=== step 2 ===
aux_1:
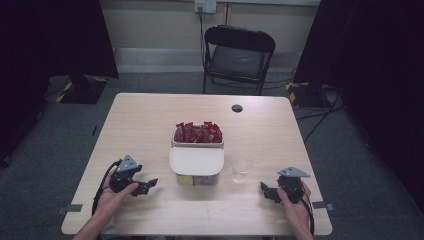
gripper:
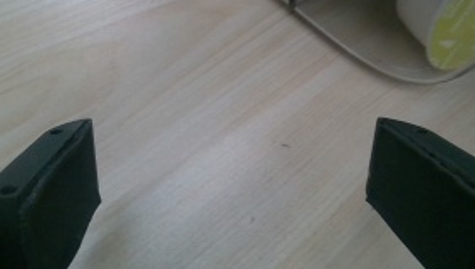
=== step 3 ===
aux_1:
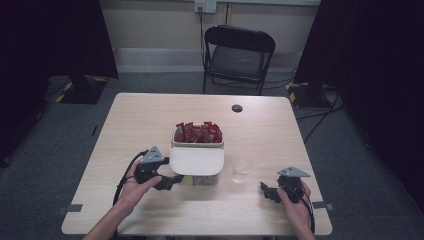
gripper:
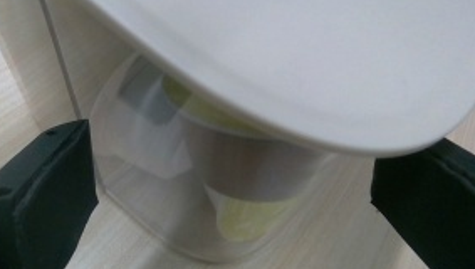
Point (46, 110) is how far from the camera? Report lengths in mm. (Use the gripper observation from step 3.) 143mm
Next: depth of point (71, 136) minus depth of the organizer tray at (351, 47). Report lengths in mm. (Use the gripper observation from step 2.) -85mm
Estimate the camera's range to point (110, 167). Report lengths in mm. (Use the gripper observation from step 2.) 126mm
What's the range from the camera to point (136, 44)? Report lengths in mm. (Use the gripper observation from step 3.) 65mm
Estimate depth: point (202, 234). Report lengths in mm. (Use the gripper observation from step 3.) 161mm
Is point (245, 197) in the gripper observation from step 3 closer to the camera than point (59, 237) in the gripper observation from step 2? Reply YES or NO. NO
